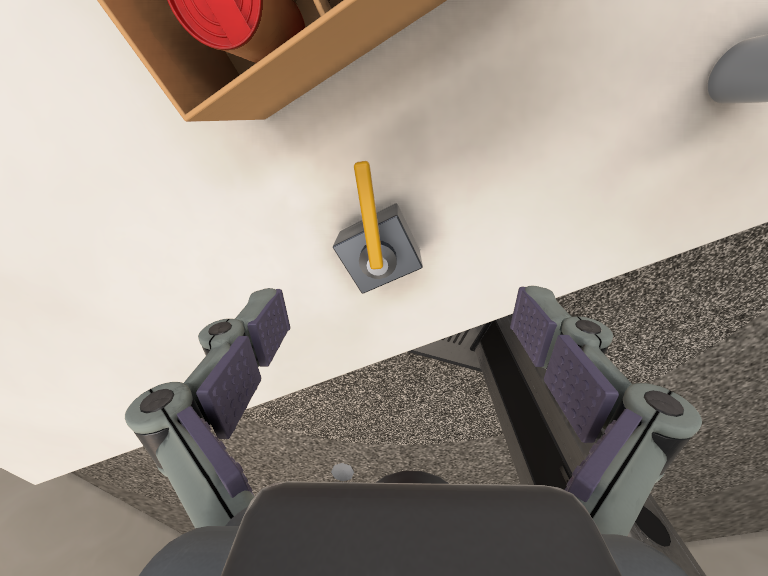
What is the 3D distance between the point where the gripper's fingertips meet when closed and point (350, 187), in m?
0.198

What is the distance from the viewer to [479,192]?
0.298 m

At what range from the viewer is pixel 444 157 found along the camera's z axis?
0.927ft

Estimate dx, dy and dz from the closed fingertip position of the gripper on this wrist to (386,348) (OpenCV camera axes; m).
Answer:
(-0.004, 0.074, 0.265)

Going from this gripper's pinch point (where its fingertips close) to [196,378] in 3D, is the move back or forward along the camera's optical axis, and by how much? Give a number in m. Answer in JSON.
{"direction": "back", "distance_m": 0.050}

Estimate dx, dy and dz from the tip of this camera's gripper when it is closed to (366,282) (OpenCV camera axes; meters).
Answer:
(-0.025, -0.015, 0.162)

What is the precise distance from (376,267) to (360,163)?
8.6cm

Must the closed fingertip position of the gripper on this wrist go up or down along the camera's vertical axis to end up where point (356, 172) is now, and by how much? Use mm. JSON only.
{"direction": "up", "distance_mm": 96}

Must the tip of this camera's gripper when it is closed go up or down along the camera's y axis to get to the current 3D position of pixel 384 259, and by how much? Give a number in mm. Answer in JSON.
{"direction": "up", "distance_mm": 35}

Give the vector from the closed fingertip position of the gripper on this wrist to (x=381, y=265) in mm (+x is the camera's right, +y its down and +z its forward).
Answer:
(-9, -29, 123)

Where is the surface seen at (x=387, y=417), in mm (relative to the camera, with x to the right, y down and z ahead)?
(20, 737, 1686)

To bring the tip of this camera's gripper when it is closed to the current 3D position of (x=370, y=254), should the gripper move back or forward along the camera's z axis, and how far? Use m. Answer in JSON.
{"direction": "forward", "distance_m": 0.117}

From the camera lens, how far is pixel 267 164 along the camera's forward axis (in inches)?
11.43

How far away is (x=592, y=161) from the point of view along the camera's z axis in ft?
0.920

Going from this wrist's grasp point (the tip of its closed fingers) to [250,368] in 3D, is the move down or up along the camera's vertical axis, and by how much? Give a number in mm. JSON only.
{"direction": "down", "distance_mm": 20}

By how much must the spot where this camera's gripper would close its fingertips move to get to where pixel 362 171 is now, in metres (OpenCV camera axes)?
(-0.023, -0.097, 0.083)

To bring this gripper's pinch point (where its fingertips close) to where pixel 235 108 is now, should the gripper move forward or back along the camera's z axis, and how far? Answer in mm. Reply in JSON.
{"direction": "forward", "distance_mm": 54}

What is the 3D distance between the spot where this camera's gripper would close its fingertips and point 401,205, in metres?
0.192
